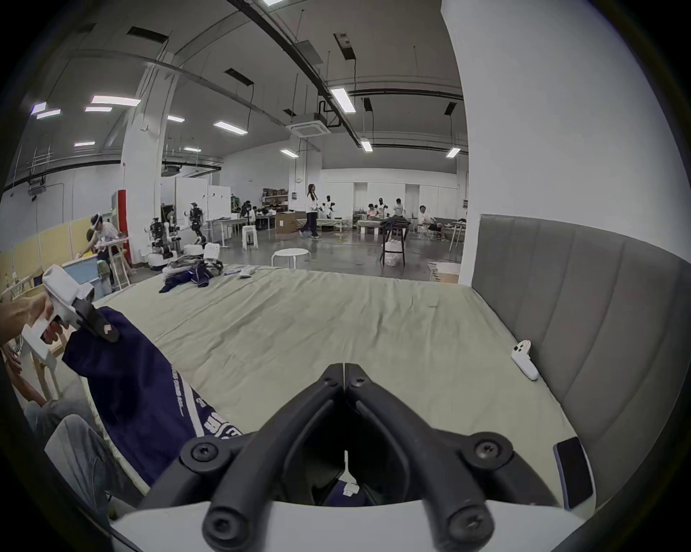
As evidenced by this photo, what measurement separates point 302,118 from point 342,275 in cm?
567.1

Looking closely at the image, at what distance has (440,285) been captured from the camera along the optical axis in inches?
38.55

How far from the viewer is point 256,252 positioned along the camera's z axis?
408.5 centimetres

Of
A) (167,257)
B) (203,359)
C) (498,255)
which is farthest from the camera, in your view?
(167,257)

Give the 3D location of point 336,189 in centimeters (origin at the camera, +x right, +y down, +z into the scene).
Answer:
(-35.2, -343.9, 764.7)

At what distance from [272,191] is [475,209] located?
866.0 centimetres

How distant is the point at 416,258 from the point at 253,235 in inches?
142.33

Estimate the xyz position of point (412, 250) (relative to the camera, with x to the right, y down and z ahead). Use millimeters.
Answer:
(1587, -620, 4689)

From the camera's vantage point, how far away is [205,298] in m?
0.741

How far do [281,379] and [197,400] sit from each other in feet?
0.642

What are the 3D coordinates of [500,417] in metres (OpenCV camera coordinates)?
(0.310, 0.283, 0.266)

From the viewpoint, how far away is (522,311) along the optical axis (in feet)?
1.556

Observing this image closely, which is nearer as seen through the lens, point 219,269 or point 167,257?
point 219,269

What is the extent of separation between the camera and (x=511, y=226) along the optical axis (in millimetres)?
563

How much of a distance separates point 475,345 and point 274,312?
65.1 cm

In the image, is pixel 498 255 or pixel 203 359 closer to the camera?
pixel 203 359

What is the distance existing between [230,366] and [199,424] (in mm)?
175

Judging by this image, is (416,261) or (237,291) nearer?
(237,291)

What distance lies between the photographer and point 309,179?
776.2cm

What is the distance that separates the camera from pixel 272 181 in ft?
26.156

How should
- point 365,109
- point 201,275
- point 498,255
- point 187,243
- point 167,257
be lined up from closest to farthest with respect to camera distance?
point 498,255 < point 201,275 < point 167,257 < point 187,243 < point 365,109

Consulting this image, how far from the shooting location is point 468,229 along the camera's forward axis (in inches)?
49.31

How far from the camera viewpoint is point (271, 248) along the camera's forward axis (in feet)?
15.058
